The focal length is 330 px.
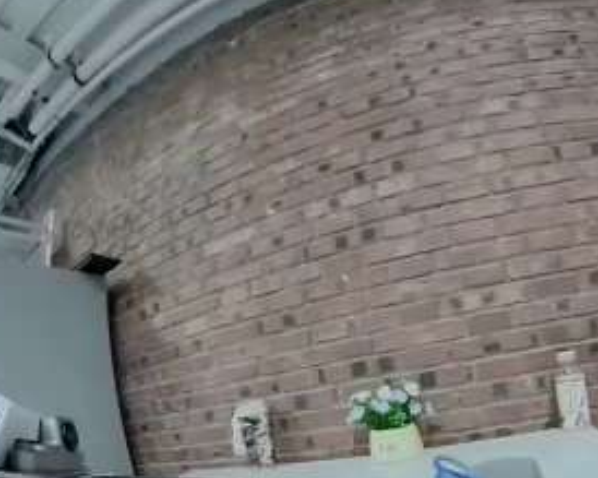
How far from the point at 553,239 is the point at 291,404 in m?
0.824

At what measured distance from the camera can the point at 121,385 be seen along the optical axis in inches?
49.92

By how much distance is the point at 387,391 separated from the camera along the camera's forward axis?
65.2 centimetres

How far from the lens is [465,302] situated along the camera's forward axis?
70.8cm

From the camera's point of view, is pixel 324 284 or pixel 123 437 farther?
pixel 123 437

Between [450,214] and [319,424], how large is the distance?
2.152 ft

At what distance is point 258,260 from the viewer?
104.1 centimetres

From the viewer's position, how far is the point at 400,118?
37.31 inches

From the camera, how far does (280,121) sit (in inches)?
45.62

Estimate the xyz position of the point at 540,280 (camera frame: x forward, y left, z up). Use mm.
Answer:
(634, -548, -63)

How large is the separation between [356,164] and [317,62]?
1.495ft

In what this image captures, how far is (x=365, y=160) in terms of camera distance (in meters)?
0.958

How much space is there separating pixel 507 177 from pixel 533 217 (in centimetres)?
12.4

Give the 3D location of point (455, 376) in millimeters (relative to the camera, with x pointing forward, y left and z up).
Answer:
(667, -355, -312)

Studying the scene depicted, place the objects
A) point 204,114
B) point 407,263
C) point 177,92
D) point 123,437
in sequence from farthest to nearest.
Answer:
point 177,92 → point 204,114 → point 123,437 → point 407,263

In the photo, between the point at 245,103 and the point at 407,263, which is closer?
the point at 407,263

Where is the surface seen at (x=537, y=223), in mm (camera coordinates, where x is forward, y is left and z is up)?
(677, -554, 74)

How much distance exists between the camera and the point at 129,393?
123.1 centimetres

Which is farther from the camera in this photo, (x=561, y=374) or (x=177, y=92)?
(x=177, y=92)

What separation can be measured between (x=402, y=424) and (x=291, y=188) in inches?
28.97

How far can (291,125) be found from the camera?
3.706 ft

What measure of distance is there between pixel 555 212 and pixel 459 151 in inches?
11.71

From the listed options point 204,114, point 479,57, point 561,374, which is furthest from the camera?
point 204,114
